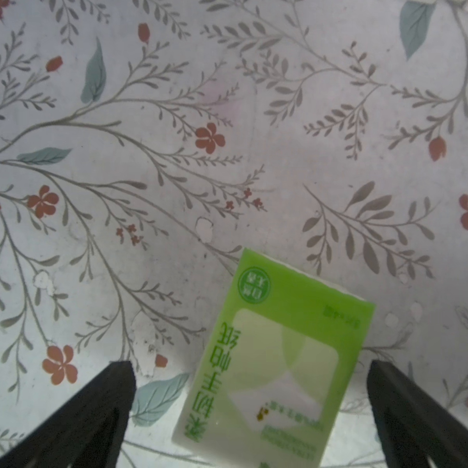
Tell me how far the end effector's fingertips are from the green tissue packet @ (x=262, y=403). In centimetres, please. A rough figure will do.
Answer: 1 centimetre
